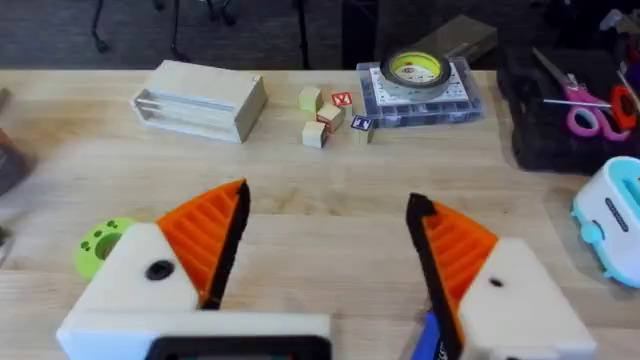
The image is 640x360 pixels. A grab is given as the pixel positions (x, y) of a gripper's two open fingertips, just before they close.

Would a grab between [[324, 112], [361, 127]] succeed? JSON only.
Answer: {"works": false, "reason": "blocked"}

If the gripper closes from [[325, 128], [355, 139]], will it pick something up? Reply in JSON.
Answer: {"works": false, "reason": "finger_hits_object"}

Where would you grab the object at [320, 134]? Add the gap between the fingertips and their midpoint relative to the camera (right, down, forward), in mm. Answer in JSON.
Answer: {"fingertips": [[298, 127], [338, 143]], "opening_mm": 74, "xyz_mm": [-10, -62, 583]}

